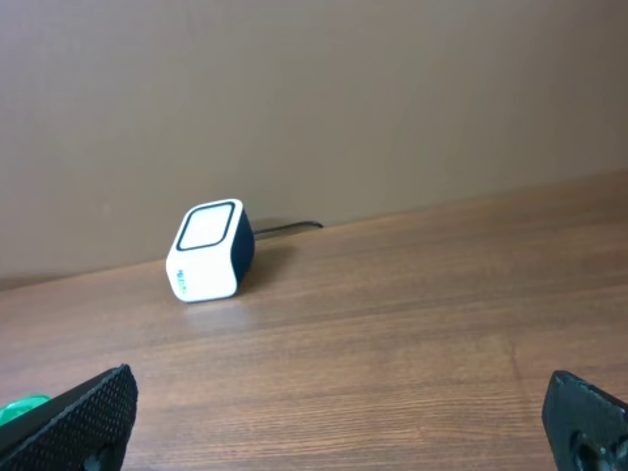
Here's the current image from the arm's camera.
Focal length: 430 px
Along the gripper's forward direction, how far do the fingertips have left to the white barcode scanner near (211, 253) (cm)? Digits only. 38.2
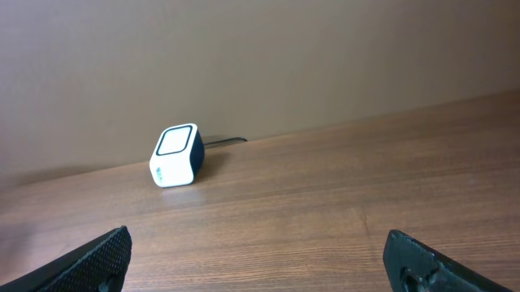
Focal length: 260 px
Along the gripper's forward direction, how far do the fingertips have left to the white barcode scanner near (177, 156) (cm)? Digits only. 38.3
